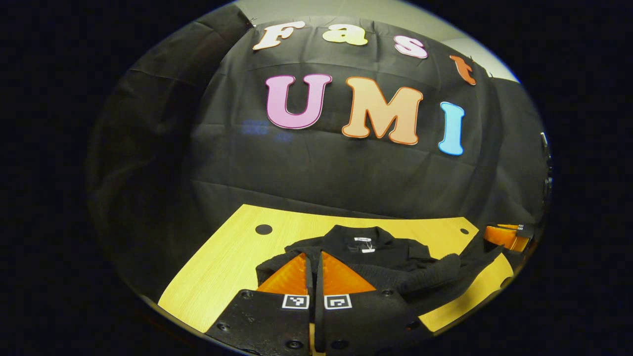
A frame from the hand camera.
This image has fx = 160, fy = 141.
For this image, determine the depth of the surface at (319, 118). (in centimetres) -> Maybe 60.2 centimetres.
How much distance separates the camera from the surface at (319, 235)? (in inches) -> Around 17.2 inches.
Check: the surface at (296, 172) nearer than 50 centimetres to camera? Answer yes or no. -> no
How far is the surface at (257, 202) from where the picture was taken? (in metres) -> I'd estimate 0.719 metres.
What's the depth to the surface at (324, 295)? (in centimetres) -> Approximately 6.7 centimetres.
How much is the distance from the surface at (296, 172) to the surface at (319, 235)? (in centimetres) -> approx 32.8 centimetres
